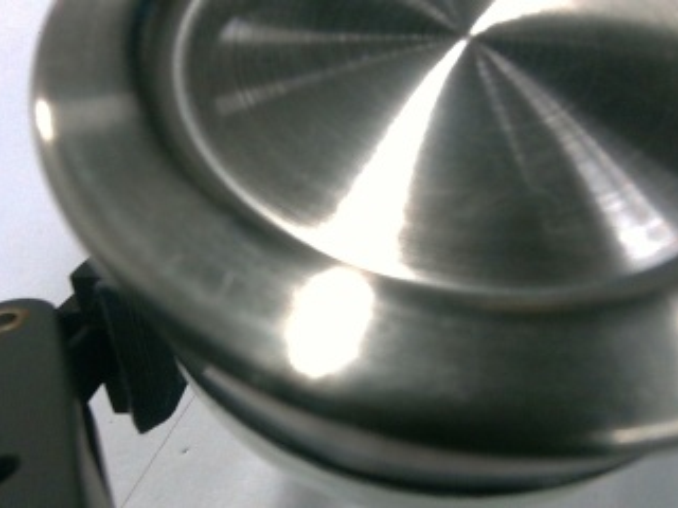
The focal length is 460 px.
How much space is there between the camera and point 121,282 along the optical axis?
0.077 m

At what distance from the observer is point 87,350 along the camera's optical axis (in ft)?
0.260

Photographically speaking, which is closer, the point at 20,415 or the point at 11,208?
the point at 20,415

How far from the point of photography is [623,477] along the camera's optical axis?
16.3 cm

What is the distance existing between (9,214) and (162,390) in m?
0.183

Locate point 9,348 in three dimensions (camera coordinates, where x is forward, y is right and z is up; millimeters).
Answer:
(69, -47, -13)

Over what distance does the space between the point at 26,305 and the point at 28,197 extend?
18.0 cm

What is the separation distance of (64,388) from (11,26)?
31.1cm

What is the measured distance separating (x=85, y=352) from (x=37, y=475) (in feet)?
0.097

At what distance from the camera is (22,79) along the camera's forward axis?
264 millimetres

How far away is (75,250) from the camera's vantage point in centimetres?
21.3

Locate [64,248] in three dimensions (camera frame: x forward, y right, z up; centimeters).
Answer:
(21.3, -12.1, 0.2)

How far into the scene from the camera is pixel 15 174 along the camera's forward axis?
9.16 inches

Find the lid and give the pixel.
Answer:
[479,212]

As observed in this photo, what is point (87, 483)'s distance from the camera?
5.2 cm

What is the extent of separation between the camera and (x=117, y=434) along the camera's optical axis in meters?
0.174
